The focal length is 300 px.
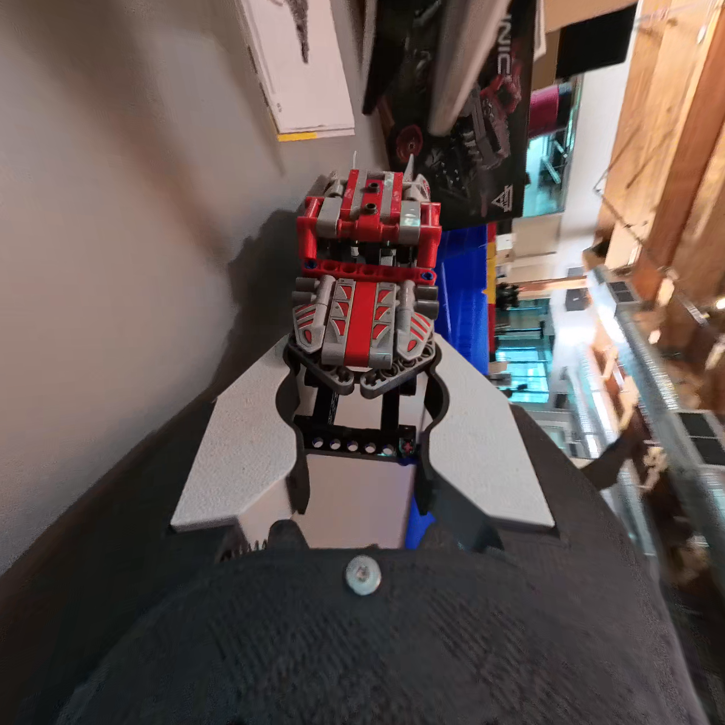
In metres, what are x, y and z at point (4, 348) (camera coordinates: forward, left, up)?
(0.068, 0.081, 0.003)

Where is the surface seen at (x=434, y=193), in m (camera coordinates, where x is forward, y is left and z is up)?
(0.354, -0.084, 0.197)

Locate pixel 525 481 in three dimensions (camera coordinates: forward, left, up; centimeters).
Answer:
(6.9, -3.7, -2.7)

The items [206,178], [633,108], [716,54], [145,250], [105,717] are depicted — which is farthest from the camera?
[633,108]

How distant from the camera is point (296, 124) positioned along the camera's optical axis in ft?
0.578

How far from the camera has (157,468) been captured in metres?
0.071

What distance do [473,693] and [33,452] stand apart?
101 mm

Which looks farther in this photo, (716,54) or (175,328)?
(716,54)

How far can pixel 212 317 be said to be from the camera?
0.120 metres

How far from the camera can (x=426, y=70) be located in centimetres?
28.2

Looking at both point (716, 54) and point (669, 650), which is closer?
point (669, 650)

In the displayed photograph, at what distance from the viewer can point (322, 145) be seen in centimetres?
20.4

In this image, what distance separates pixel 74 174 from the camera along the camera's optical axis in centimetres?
8.1

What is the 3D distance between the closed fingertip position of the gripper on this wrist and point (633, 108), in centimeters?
721.7

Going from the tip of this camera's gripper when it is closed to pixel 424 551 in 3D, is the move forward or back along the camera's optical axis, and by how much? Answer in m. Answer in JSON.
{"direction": "back", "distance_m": 0.100}

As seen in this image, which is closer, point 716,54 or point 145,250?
point 145,250

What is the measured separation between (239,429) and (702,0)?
6683mm

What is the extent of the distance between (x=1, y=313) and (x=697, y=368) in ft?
18.723

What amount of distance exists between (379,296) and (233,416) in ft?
0.216

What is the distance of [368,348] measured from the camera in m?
0.104

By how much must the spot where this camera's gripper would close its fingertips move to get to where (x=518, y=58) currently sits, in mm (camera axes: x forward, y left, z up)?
(110, -135, 248)

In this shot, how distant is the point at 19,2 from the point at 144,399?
0.100 metres

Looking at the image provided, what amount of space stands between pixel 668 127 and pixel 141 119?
668.8 cm

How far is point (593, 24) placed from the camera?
1076 mm

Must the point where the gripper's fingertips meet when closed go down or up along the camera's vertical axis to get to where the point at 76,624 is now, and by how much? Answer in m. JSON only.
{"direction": "down", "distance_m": 0.055}

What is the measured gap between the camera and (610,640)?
1.81 inches

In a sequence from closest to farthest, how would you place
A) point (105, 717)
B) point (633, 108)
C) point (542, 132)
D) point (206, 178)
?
point (105, 717)
point (206, 178)
point (542, 132)
point (633, 108)
